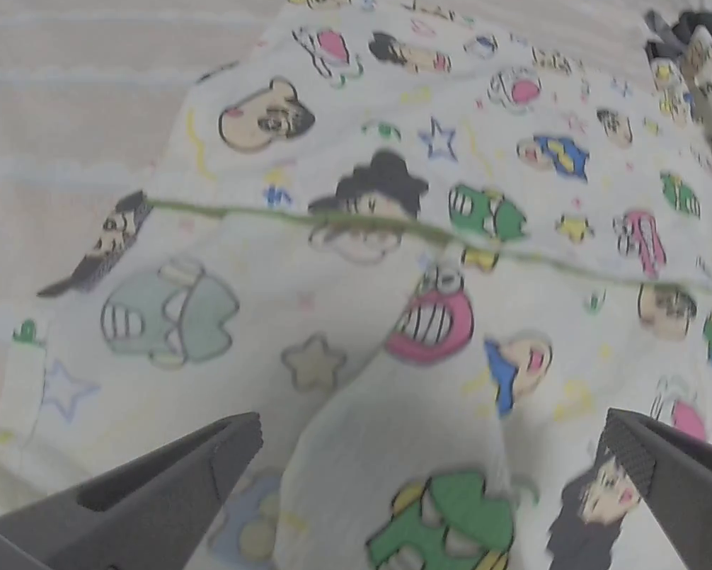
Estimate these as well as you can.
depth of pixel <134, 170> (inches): 6.3
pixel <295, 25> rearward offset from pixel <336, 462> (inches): 4.0
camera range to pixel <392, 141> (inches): 6.6
